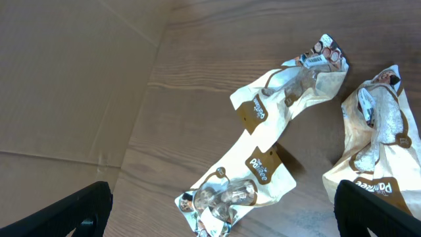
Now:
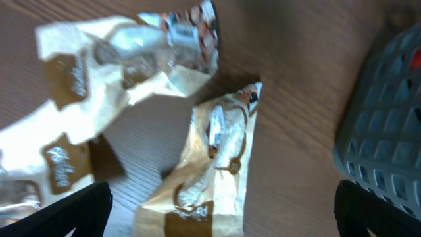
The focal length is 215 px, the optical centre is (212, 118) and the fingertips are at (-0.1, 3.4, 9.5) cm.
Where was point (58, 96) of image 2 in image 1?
[249, 125]
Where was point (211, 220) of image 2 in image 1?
[401, 196]
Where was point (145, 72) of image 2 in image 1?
[297, 93]
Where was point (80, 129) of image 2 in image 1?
[267, 139]
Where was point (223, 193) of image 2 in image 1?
[403, 168]
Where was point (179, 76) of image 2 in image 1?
[322, 81]
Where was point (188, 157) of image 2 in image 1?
[351, 141]
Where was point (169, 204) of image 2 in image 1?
[349, 170]
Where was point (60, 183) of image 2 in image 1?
[262, 178]
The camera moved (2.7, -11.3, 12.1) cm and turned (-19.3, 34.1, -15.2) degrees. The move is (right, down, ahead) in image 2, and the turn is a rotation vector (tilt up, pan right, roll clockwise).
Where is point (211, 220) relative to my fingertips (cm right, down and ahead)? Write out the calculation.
In image 1: (401, 196)
Lens distortion: small
With the camera's turn undone = (401, 196) rotated by (19.3, -34.1, 15.2) degrees = (224, 130)
Shift in y = 130 - 220 = -90 px
Pixels from centre = 130 - 118 = 12 px
Depth = (focal length × move down - pixels from centre × move ahead) / shift = (215 × (-11.3) - 12 × 12.1) / (-90) = (-2429.5 - 145.2) / (-90) = -2574.7 / (-90) = 28.6 cm
Right of the camera = (x - centre x) × depth / focal length = (211 - 212) × 28.6 / 215 = -0.1 cm
Down from the camera = (y - centre y) × depth / focal length = (220 - 118) × 28.6 / 215 = 13.6 cm
Offset = (right, down, depth) - fingertips = (-0.1, 13.6, 28.6) - (-0.1, 3.4, 9.5) = (0.0, 10.2, 19.1) cm
Would closing now pinch that exact spot? no
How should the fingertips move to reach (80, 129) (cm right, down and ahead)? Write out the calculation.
In image 1: (267, 139)
Lens distortion: small
With the camera's turn undone = (267, 139) rotated by (19.3, -34.1, 15.2) degrees = (137, 60)
Shift in y = 60 - 129 = -69 px
Pixels from centre = 60 - 118 = -58 px
Depth = (focal length × move down - pixels from centre × move ahead) / shift = (215 × (-11.3) - (-58) × 12.1) / (-69) = (-2429.5 - (-701.8)) / (-69) = -1727.7 / (-69) = 25.0 cm
Right of the camera ≈ -15.5 cm
Down from the camera ≈ 1.2 cm
Offset = (right, down, depth) - fingertips = (-15.5, 1.2, 25.0) - (-0.1, 3.4, 9.5) = (-15.4, -2.2, 15.5) cm
Would closing now pinch that exact spot? no
